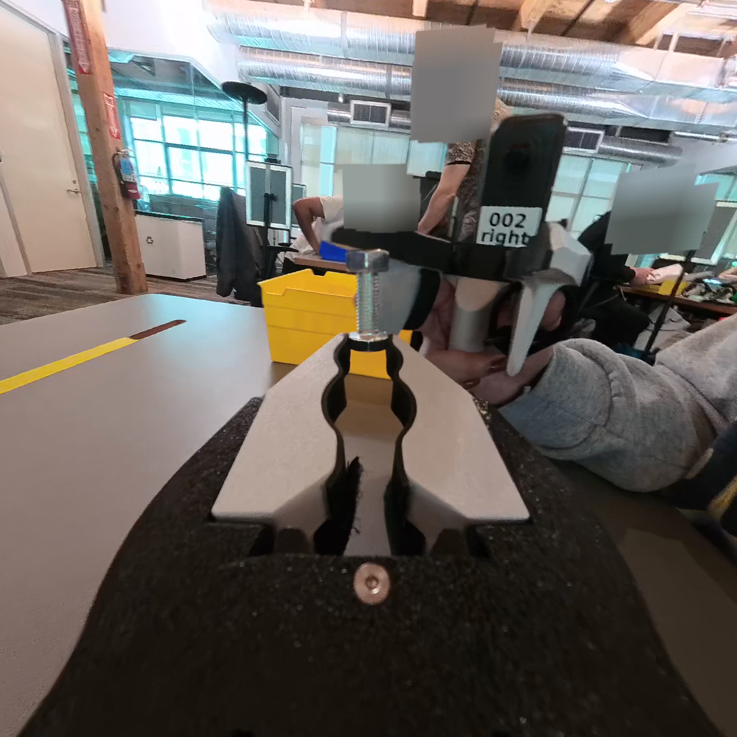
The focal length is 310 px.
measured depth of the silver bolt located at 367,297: 12.6 centimeters
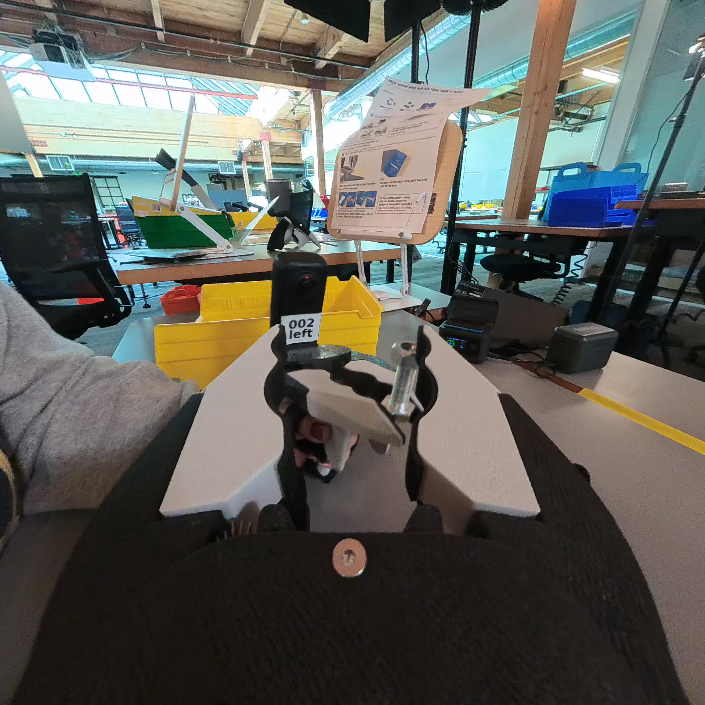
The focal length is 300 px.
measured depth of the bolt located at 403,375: 14.4 centimeters
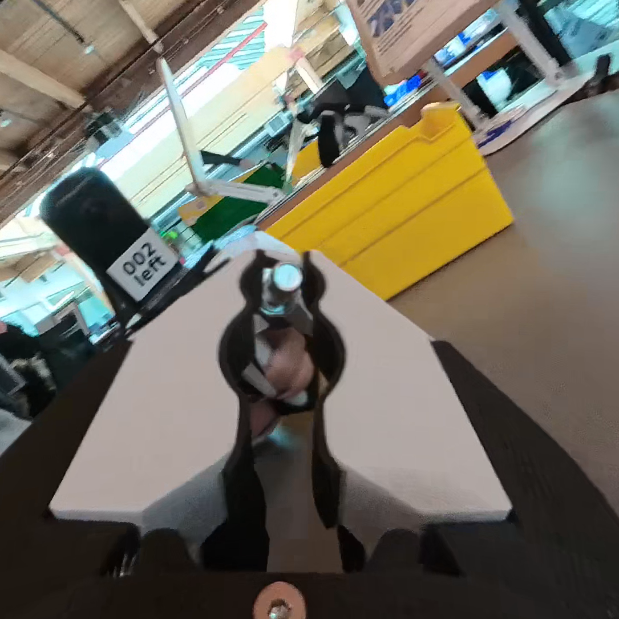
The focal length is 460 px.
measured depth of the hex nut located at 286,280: 13.3 centimeters
